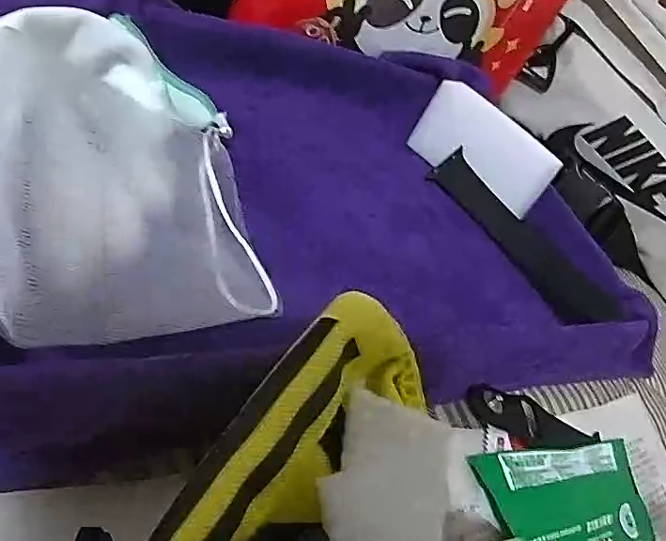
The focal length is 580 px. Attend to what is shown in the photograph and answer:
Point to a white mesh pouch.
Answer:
(98,215)

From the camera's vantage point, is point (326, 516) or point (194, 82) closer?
point (326, 516)

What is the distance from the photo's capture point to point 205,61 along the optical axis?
283 millimetres

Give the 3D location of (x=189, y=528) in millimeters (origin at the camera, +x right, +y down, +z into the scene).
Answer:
(-24, 45, 92)

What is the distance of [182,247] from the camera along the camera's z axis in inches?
7.17

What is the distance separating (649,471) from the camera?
0.258m

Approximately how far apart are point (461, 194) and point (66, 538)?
0.904ft

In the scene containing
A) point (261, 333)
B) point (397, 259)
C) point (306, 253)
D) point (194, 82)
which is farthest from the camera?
point (194, 82)

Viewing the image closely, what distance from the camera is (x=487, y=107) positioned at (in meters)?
0.326

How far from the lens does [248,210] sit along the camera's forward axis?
0.226 m

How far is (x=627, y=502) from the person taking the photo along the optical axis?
232 millimetres

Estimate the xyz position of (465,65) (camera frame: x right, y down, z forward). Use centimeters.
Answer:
(9.5, -14.2, 37.3)

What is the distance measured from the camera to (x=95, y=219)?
0.517 ft

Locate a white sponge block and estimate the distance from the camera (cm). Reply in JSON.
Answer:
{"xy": [483, 149], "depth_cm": 32.7}

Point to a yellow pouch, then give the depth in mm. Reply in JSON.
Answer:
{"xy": [239, 497], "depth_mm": 98}

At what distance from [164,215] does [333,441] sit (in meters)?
0.101

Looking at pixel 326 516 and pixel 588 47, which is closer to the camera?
pixel 326 516

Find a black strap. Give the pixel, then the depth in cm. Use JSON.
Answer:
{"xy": [520, 234], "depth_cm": 31.8}

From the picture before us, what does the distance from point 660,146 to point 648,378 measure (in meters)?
0.195

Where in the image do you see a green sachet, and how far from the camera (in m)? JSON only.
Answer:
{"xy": [567, 506], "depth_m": 0.202}

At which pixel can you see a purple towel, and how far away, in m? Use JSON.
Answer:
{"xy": [304, 196], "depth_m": 0.254}

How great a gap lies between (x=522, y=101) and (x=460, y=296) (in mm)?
262

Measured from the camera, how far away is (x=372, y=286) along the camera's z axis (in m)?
0.232
